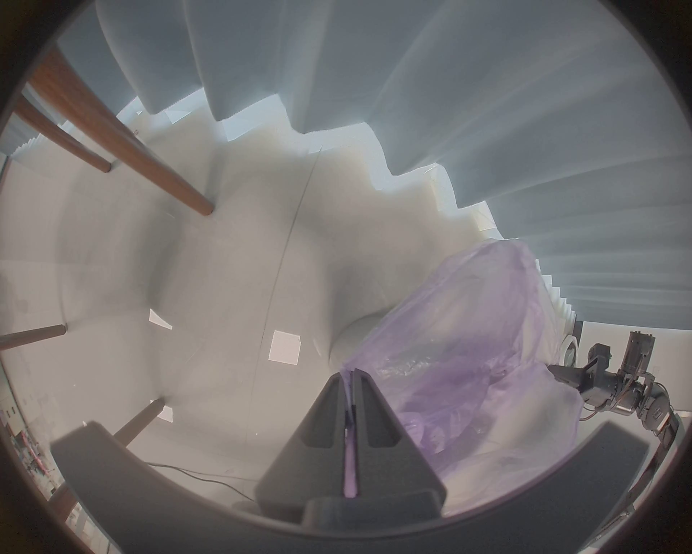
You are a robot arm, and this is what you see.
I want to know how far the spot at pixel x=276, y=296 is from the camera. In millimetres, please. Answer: It's roughly 330 mm from the lens.
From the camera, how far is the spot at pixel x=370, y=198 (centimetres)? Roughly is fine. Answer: It's 38 cm away.
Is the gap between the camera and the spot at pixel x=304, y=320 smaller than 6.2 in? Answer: Nope
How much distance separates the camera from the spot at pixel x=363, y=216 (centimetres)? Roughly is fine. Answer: I'd estimate 38 cm.
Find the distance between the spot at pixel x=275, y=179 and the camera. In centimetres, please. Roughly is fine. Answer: That's 33 cm.
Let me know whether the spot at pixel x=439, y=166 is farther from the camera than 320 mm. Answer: Yep
